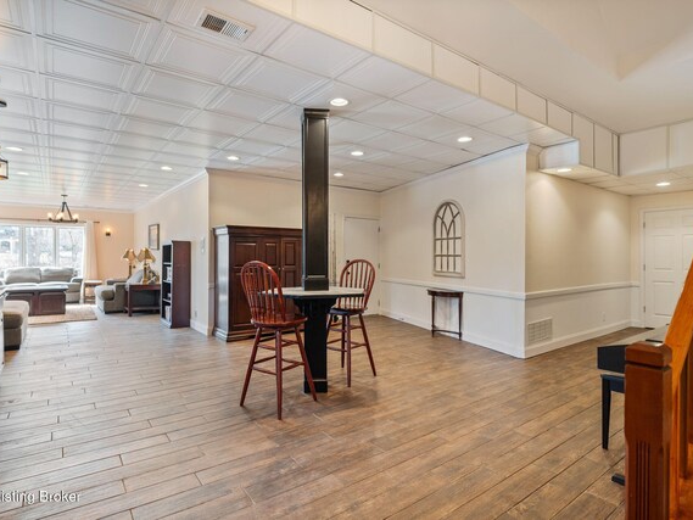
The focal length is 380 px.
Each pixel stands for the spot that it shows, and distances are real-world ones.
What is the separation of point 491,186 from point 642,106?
5.79 feet

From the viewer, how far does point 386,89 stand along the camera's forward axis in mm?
3227

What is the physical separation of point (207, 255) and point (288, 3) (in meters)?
4.41

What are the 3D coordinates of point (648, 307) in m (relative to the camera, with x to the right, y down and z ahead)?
(5.17, 0.82, 6.72)

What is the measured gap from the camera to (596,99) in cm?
417

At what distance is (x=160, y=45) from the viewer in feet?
8.36

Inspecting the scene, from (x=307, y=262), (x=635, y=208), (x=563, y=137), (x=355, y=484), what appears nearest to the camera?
(x=355, y=484)

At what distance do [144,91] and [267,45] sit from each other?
137cm

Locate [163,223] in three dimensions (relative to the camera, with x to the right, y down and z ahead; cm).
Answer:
(-415, -83, 850)

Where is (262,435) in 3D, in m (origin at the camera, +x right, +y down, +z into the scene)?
(-0.60, 1.25, 2.69)

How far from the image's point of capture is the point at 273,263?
19.6 feet

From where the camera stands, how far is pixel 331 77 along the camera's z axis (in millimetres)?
3000

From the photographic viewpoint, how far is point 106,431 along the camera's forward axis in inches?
107

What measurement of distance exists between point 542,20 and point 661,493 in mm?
3208

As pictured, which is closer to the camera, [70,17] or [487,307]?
[70,17]

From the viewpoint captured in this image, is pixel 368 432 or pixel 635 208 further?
pixel 635 208

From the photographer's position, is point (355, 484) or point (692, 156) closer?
point (355, 484)

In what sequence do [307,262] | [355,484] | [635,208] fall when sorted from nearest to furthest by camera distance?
[355,484]
[307,262]
[635,208]

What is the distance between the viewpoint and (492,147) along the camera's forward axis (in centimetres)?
495

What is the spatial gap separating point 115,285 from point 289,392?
664 centimetres

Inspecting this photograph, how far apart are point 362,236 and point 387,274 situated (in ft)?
2.97

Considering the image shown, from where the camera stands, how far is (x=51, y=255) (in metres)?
10.6

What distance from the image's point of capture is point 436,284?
6332 millimetres
